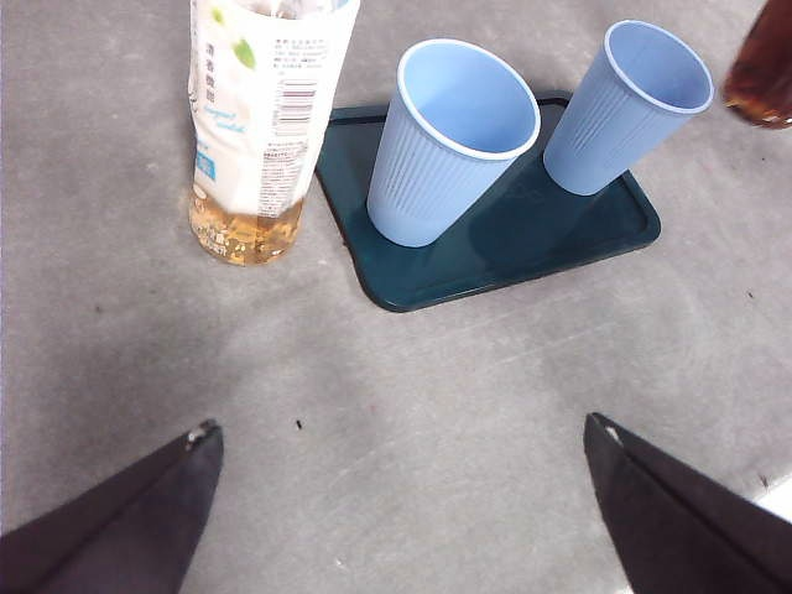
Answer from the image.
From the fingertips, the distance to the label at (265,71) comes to 16 centimeters.
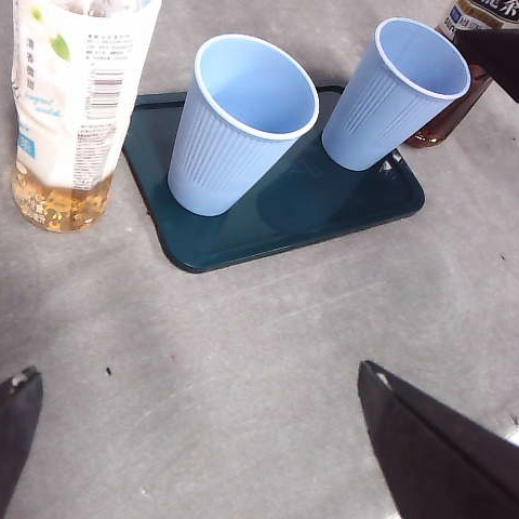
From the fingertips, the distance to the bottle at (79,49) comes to 16 centimeters.
